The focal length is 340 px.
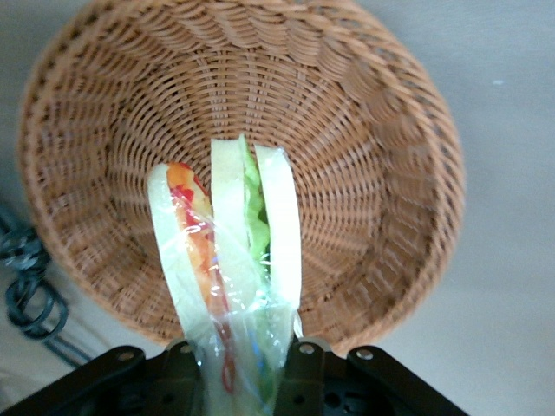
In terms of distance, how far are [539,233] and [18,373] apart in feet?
2.002

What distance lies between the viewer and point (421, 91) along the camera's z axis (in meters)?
0.174

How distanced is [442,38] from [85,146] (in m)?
0.252

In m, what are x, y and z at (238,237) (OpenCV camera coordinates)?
(-0.015, 0.009, 0.120)

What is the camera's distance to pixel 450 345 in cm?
34.3

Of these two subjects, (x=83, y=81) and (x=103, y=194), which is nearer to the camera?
(x=83, y=81)

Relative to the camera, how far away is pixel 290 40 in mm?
191

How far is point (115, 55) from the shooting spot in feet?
0.656

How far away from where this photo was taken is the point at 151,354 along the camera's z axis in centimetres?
39.4

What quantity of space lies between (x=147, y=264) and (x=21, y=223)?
0.128m

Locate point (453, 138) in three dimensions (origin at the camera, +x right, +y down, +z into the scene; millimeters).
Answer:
(95, -41, 184)

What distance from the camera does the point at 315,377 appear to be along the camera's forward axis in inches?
3.76

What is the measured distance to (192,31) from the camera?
19.4 centimetres

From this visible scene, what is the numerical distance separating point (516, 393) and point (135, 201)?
44.3 cm

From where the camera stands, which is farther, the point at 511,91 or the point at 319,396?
the point at 511,91

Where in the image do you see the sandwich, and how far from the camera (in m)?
(227, 232), 0.120 m

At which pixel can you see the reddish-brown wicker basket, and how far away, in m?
[364,130], 0.231 m

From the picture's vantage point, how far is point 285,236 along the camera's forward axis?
0.403 ft

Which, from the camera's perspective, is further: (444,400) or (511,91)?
(511,91)
